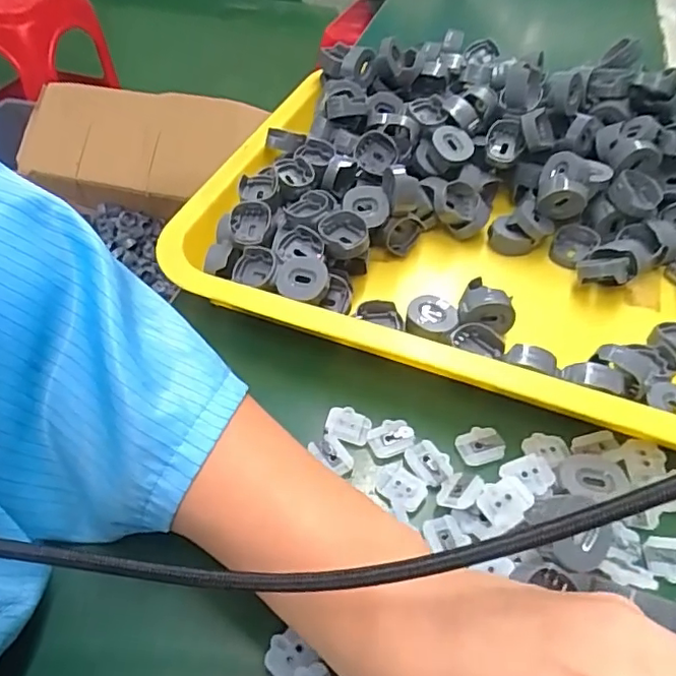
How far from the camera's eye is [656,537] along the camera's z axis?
0.257 meters

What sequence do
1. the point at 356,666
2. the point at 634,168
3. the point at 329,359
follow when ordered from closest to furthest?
the point at 356,666 → the point at 329,359 → the point at 634,168

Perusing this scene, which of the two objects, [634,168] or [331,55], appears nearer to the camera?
[634,168]

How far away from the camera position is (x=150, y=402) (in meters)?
0.213

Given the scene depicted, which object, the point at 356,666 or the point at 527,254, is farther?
the point at 527,254

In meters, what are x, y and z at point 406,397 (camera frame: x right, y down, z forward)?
(0.035, 0.032, 0.309)

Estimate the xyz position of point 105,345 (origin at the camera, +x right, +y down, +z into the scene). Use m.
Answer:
(-0.090, 0.003, 0.215)

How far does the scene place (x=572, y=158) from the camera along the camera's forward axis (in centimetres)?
36.1

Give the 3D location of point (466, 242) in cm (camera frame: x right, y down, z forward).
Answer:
(8.1, -6.1, 38.2)

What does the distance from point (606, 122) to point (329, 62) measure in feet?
0.669

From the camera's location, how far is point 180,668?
21.5 centimetres

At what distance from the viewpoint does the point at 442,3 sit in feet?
2.774

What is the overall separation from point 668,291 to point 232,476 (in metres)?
0.288

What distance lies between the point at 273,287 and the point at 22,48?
5.658 ft

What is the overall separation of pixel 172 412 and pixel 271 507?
5.2 centimetres

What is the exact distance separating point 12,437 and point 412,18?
85.2 centimetres

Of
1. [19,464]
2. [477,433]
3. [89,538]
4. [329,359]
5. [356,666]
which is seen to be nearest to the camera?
[356,666]

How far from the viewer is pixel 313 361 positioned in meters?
0.323

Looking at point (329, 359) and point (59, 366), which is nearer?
point (59, 366)

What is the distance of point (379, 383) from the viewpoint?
12.41 inches

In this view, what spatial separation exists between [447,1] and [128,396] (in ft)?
2.762

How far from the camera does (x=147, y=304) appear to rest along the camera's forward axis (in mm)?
251

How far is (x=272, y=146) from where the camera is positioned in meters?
0.400
